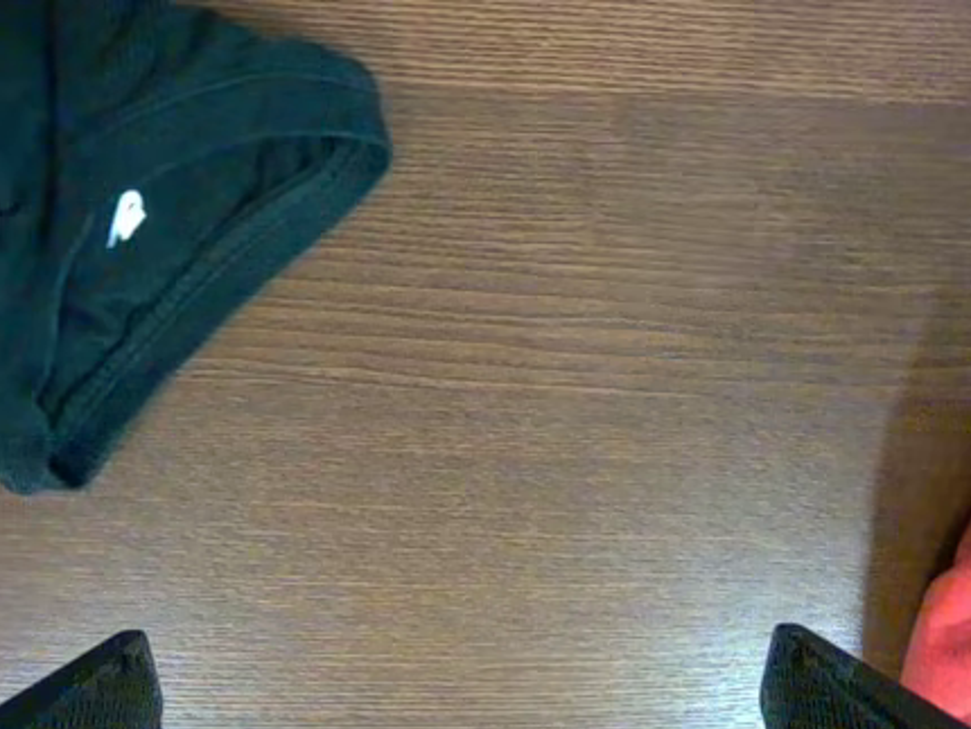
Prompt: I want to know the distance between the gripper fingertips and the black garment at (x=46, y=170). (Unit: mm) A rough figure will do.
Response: 215mm

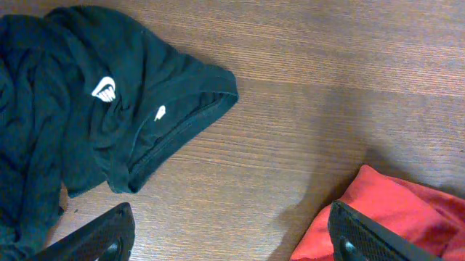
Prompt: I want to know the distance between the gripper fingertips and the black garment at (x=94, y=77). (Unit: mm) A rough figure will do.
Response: 224mm

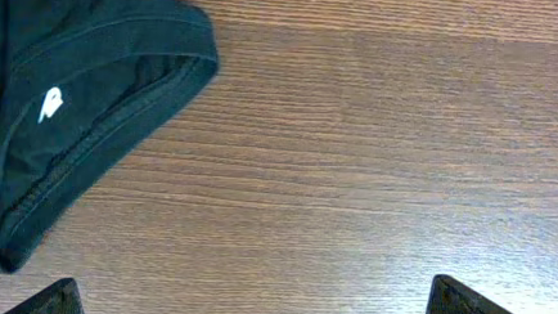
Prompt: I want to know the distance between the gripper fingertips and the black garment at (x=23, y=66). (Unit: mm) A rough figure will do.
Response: 168mm

